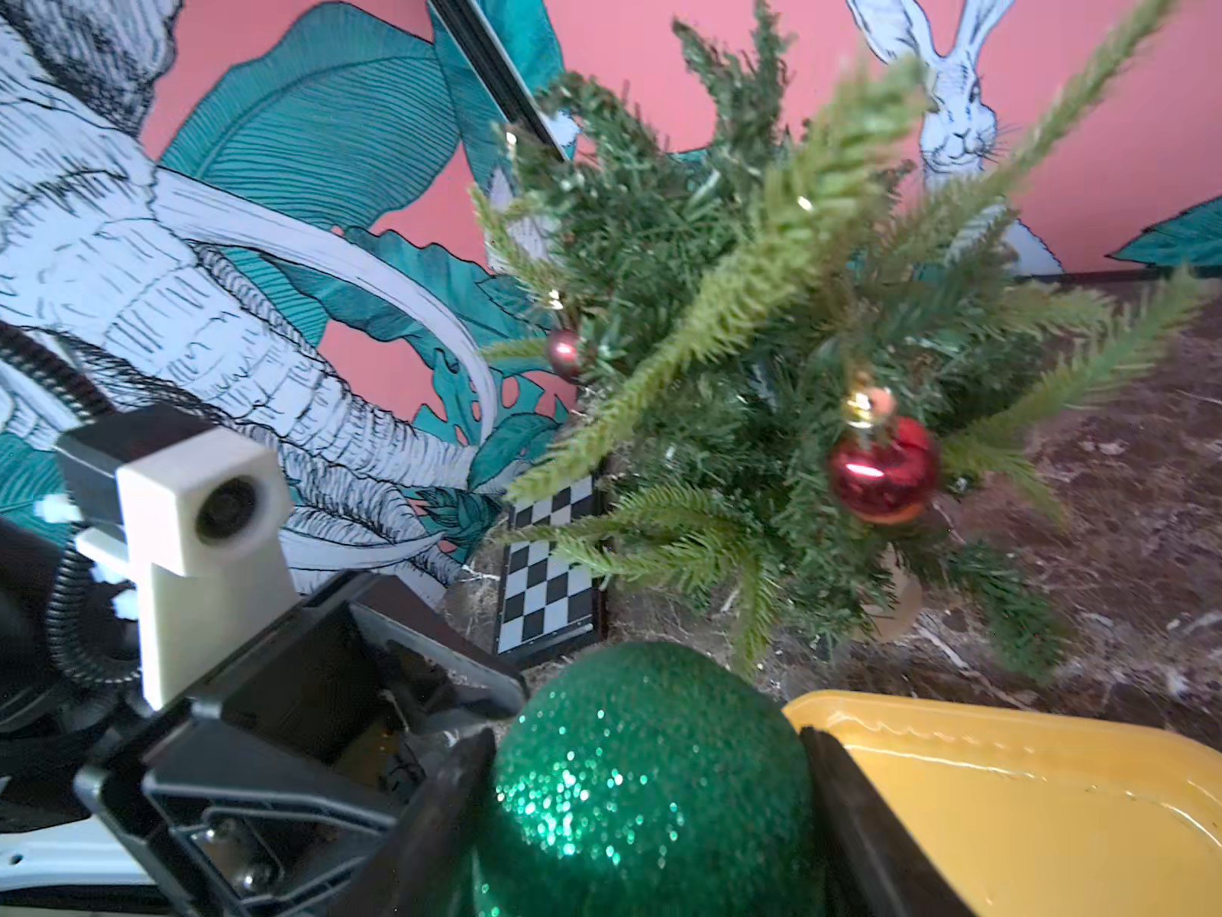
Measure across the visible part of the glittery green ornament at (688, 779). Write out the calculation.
Actual span ≈ 4.5 cm
Opposite edges: (493, 779), (809, 779)
Span in pixels = 809 - 493 = 316 px
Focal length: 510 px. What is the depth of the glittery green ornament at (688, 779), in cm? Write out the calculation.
Depth = focal length · actual span / span in pixels = 510 · 4.5 / 316 = 7.3 cm
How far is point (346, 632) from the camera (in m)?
0.188
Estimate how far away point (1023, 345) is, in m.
0.202
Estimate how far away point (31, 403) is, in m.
0.471
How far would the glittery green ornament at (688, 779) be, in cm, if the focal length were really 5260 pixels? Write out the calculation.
Depth = focal length · actual span / span in pixels = 5260 · 4.5 / 316 = 74.9 cm
